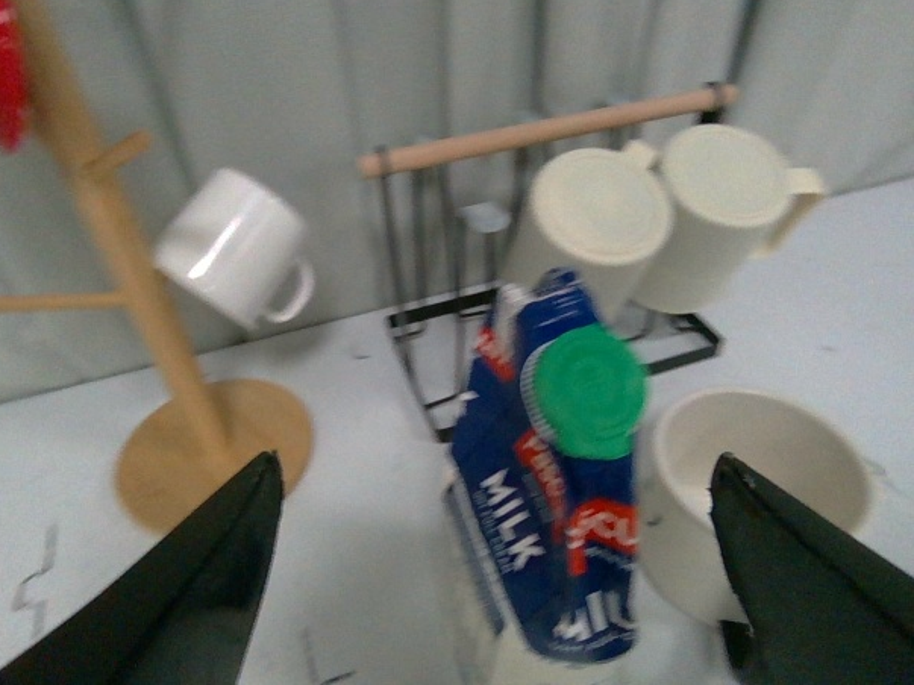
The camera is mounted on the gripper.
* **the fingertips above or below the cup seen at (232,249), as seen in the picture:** below
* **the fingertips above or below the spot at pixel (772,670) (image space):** above
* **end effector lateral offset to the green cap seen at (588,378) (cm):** 3 right
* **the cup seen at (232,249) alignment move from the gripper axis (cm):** 11 left; 5 down
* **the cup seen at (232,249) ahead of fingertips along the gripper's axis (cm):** 21
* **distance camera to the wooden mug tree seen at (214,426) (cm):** 37
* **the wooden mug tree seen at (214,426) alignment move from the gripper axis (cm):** 14 left; 17 down
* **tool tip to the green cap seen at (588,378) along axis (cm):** 5
